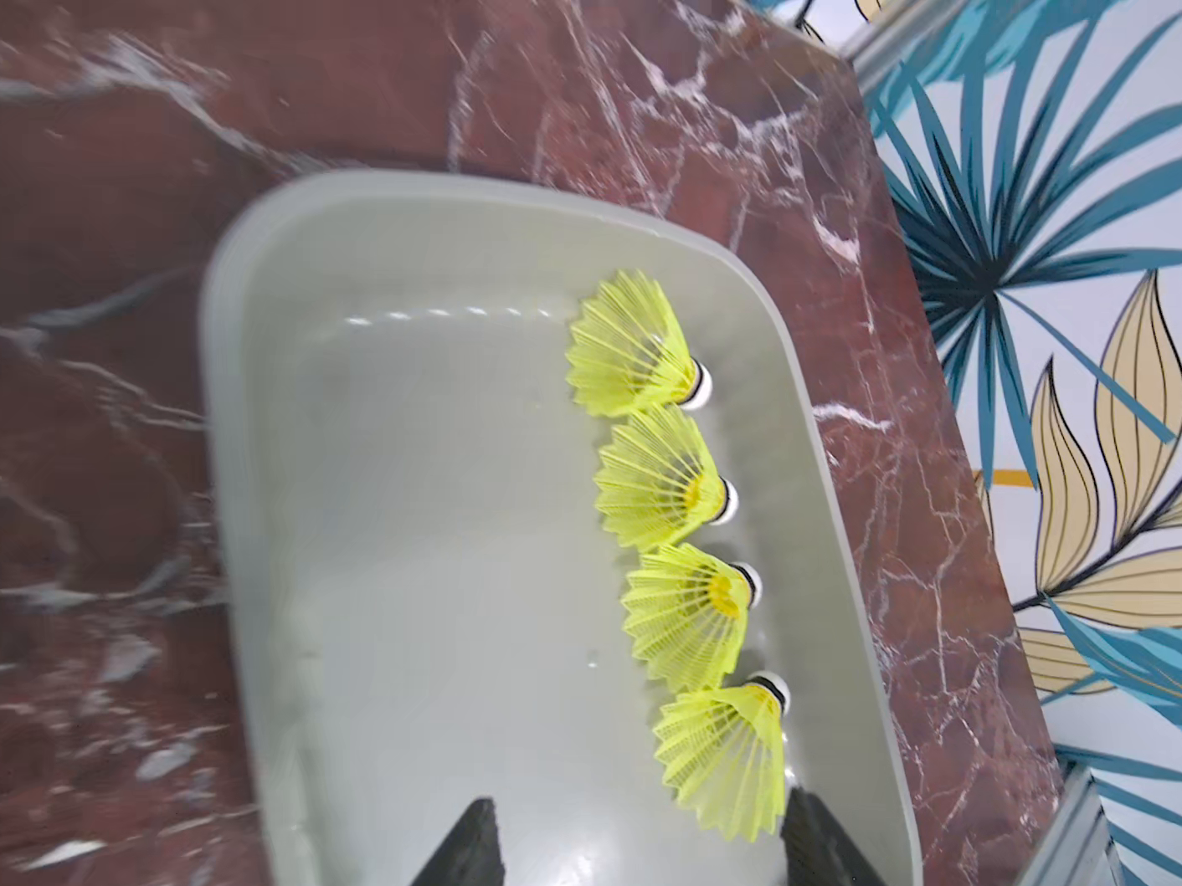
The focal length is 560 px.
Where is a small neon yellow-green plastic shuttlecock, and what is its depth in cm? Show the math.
Position in the image: (720, 734)
Endpoints: (656, 753), (783, 758)
Size in the image = √((783 - 656)² + (758 - 753)²) = 127 px
Physical size ≈ 6.1 cm
Depth = focal length × physical size / size in the image = 560 × 6.1 / 127 = 26.9 cm
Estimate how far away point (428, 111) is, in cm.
27.1
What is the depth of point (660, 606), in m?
0.28
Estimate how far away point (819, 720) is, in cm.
31.4
